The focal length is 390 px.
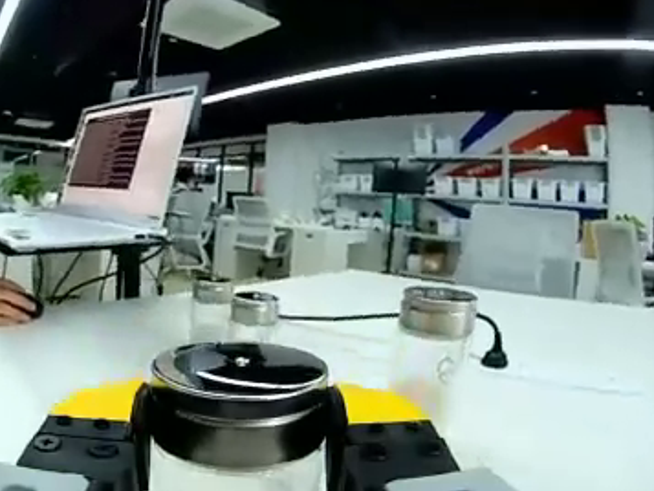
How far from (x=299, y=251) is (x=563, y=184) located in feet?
10.928

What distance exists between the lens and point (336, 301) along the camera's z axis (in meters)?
0.768

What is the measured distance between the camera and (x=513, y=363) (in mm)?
460

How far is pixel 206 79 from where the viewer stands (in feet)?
5.944

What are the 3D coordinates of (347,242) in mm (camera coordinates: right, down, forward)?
(192, -25, 3666)

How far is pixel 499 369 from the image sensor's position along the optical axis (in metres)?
0.440

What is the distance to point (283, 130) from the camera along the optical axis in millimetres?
5571

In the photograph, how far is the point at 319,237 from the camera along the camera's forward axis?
11.813 feet

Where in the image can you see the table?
[612,453]

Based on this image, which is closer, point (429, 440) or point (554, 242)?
point (429, 440)

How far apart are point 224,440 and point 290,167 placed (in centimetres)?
557.7

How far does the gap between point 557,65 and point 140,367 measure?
17.305ft

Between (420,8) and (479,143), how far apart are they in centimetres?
236.8

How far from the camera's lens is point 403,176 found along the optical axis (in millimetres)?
3889

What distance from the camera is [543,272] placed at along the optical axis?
1248 millimetres

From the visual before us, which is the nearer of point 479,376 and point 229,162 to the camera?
point 479,376

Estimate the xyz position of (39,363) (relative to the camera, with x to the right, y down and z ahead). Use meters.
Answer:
(-0.274, 0.127, 0.292)

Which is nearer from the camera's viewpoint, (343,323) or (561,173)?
(343,323)
